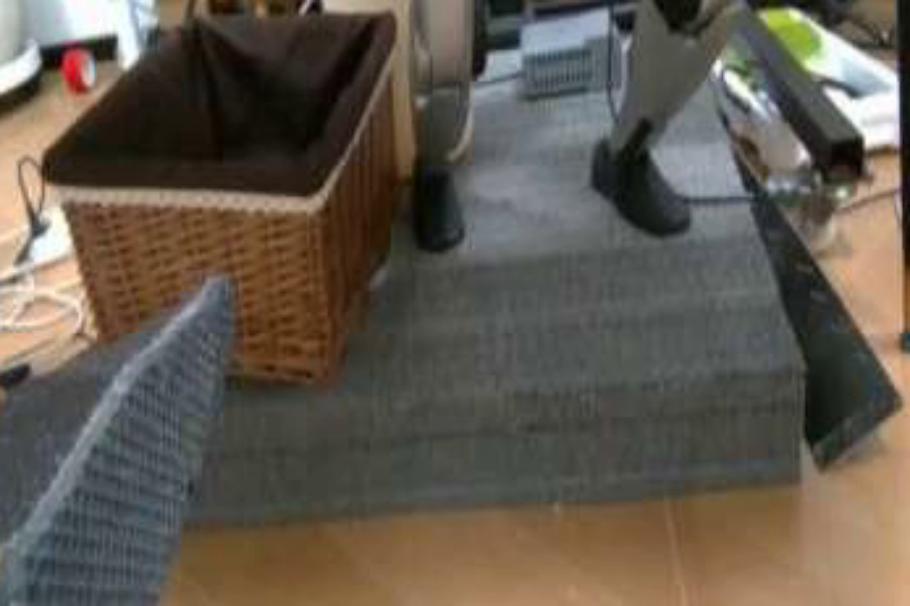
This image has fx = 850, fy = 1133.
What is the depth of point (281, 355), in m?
0.984
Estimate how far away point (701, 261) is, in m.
1.084
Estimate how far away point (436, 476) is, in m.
0.968
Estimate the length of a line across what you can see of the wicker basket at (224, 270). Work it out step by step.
True size ≈ 40.7 cm
Opposite edges: (94, 319), (394, 208)
Size in pixels = √((394 - 94)² + (319 - 208)²) = 320 px
